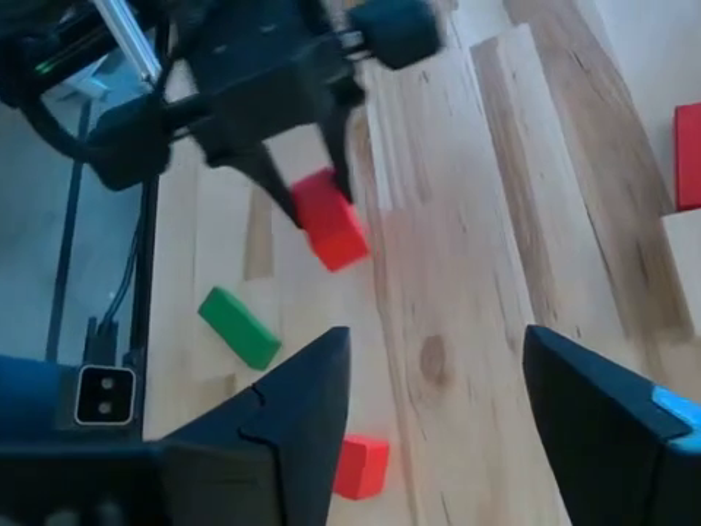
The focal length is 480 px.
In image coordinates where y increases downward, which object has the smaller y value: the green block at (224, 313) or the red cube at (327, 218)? the red cube
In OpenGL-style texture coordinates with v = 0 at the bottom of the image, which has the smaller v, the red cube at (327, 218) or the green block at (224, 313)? the green block
